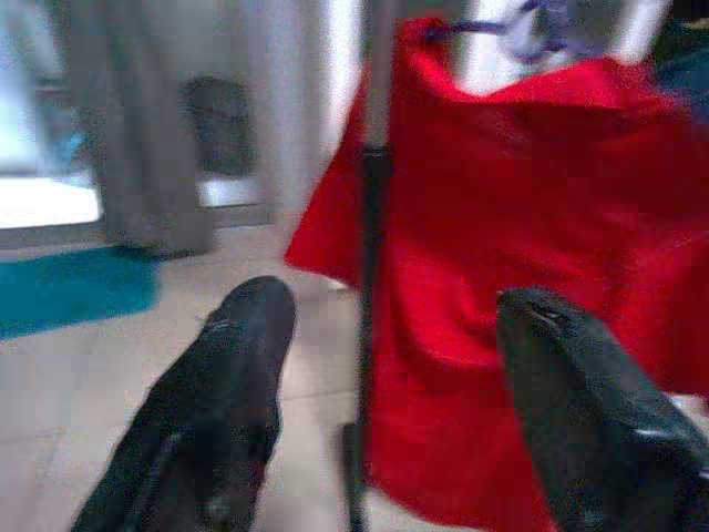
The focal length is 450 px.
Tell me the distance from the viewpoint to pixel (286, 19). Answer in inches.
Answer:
About 40.8 inches
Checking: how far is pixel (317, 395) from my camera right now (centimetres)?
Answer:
About 102.0 centimetres
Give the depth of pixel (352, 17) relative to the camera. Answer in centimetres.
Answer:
About 85.4 centimetres
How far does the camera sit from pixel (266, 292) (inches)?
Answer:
About 3.5 inches
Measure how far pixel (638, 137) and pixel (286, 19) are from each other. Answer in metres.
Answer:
About 0.947 metres
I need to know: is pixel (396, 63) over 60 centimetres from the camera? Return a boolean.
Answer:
False
